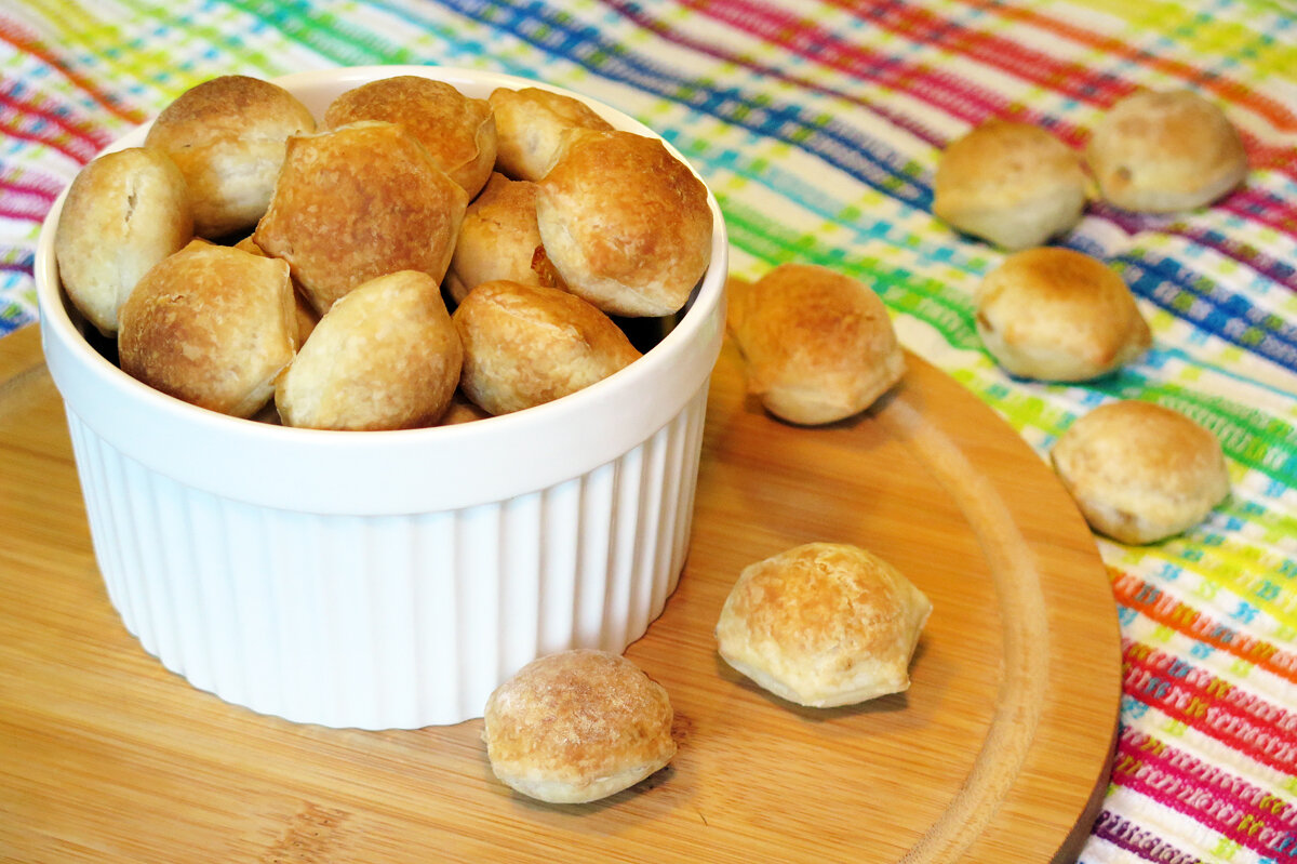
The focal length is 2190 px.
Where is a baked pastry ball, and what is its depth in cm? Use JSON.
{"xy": [359, 210], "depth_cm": 41.9}
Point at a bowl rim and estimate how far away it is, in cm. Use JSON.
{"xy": [393, 449], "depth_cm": 39.8}
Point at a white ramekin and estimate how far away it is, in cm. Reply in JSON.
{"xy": [384, 513], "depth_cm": 40.7}
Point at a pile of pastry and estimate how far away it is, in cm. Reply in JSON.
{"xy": [376, 252], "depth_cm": 42.0}
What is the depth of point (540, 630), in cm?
44.8
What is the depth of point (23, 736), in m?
0.434
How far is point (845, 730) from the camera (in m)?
0.454
